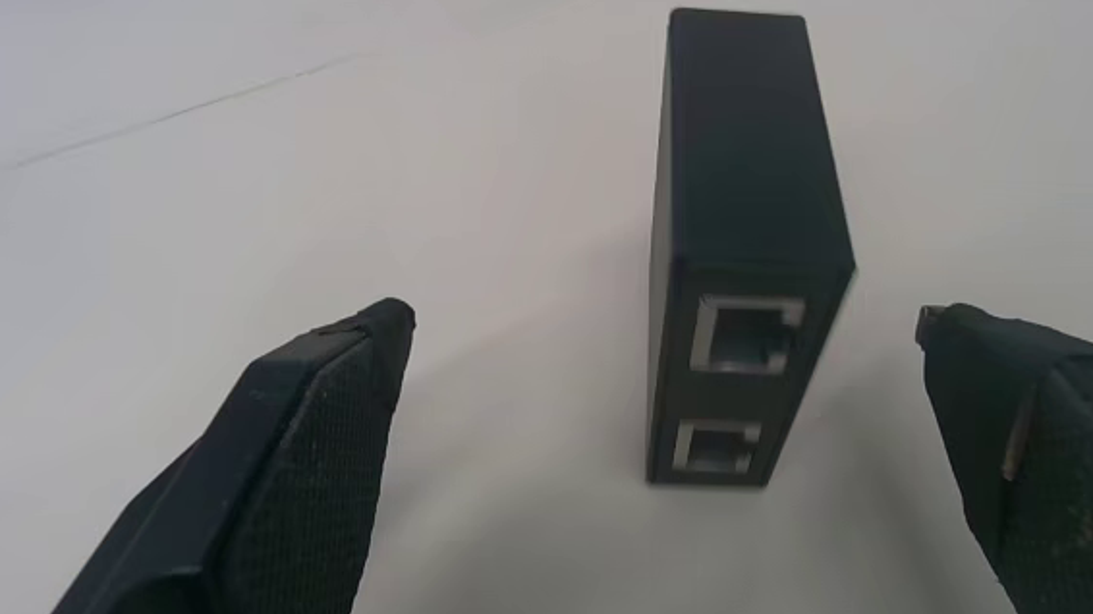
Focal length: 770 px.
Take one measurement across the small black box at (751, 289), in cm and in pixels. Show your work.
Actual size ≈ 7.1 cm
Edges: (742, 488), (764, 13)
Apparent size = √((764 − 742)² + (488 − 13)²) = 476 px
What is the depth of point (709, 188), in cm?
8.8
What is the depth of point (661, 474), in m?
0.117
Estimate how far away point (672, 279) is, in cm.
8.5
